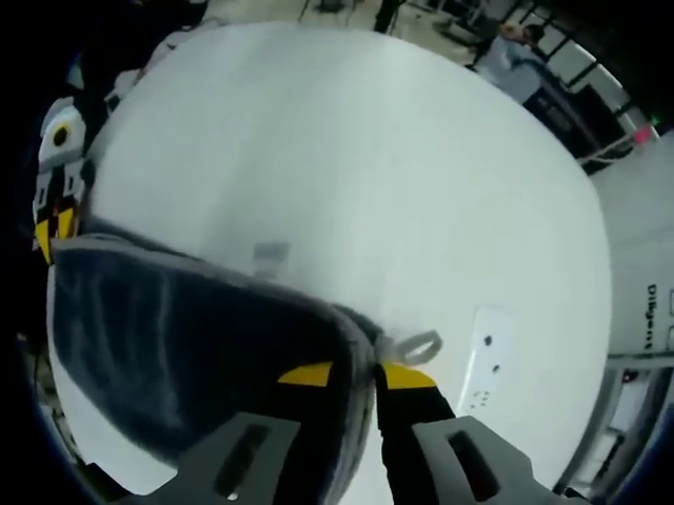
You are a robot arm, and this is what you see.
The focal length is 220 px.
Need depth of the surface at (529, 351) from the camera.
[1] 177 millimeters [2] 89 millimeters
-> 1
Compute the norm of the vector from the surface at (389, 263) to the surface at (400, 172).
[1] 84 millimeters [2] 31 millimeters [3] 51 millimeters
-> 1
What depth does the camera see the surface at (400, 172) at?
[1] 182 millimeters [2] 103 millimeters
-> 1
